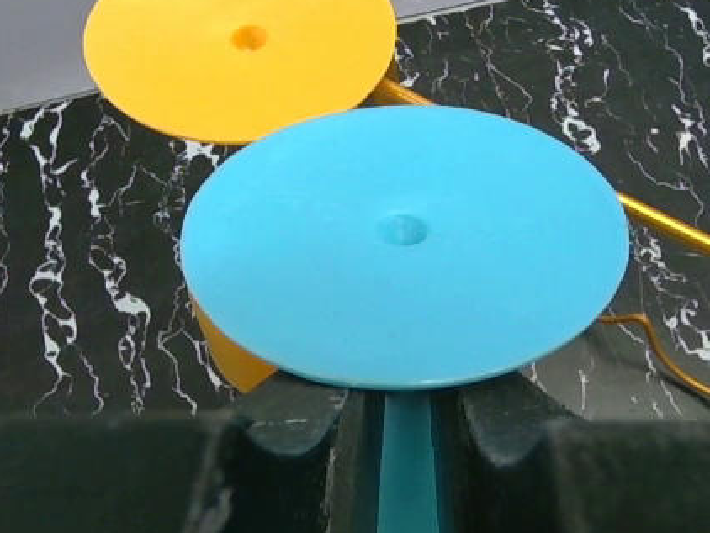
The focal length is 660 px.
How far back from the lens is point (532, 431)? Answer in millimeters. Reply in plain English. The depth of point (532, 431) is 73mm.
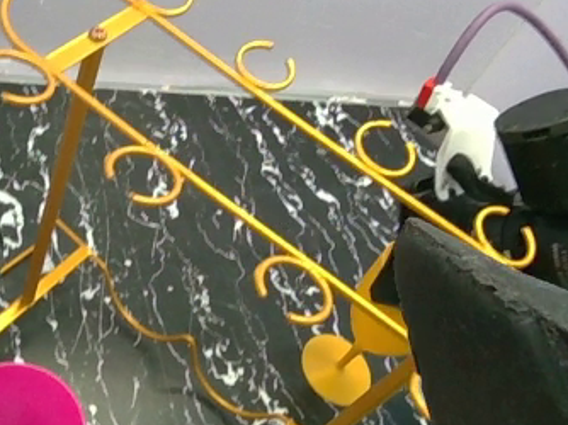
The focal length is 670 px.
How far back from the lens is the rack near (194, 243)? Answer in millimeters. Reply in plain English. The depth of the rack near (194, 243) is 708mm.
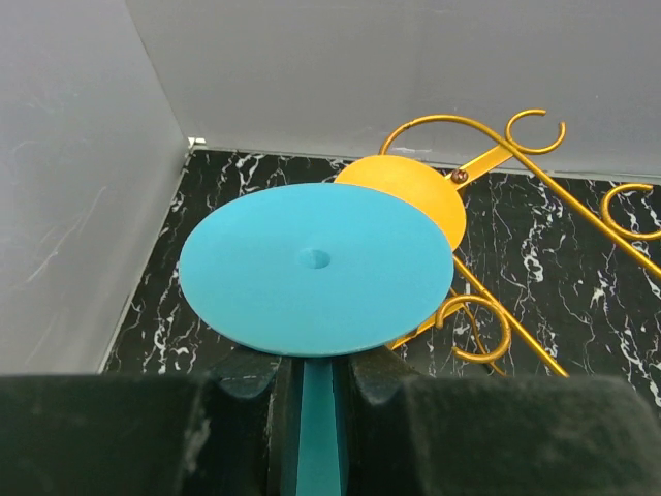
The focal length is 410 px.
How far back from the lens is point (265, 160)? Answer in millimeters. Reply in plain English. The depth of point (265, 160) is 703mm.
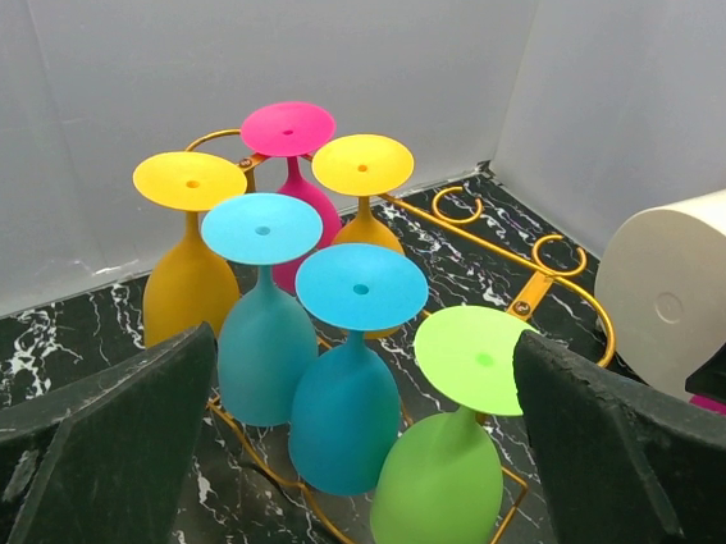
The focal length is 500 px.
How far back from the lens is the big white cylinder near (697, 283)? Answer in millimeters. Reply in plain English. The depth of the big white cylinder near (697, 283) is 548mm.
